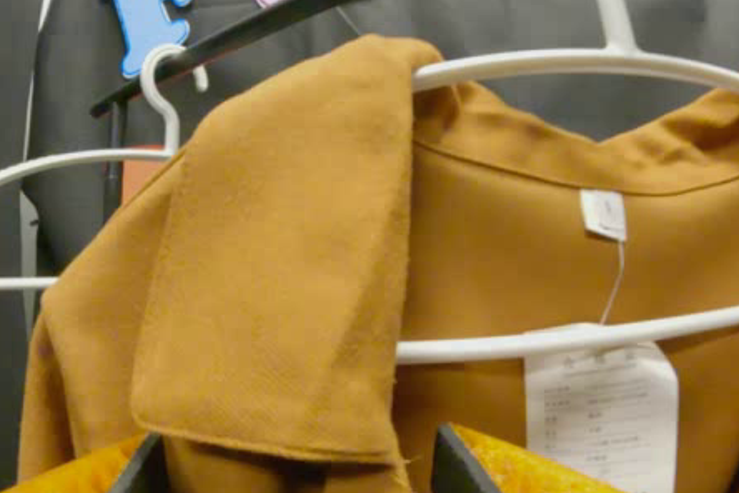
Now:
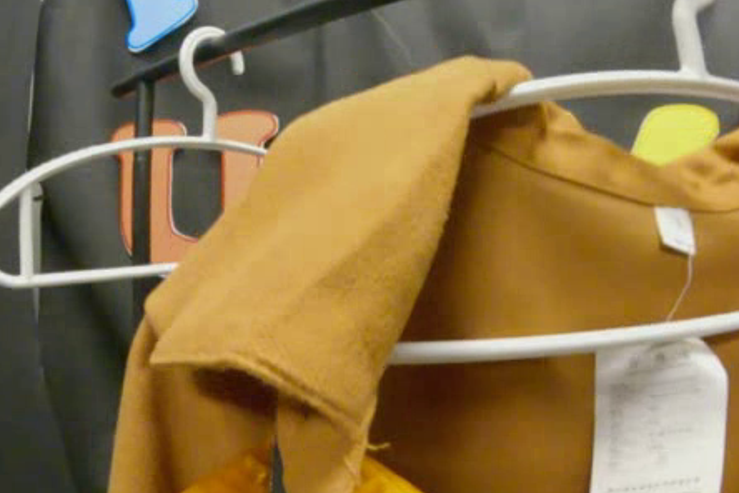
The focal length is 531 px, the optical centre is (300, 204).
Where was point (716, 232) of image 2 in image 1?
[658, 218]
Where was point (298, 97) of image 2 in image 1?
hidden
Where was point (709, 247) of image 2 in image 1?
[649, 234]
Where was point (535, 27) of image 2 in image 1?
[521, 44]
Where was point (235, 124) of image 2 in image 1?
hidden
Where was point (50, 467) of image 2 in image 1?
hidden
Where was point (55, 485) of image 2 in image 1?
out of view
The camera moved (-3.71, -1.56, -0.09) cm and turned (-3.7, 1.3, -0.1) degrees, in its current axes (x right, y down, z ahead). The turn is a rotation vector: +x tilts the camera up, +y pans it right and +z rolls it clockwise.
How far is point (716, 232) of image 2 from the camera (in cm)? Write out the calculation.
Same point in image 1: (658, 218)
Lens distortion: too large to triangulate
Estimated depth ≈ 15.2 cm
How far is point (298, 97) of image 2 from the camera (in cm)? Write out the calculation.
Same point in image 1: hidden, so can't triangulate
Estimated depth ≈ 82.2 cm
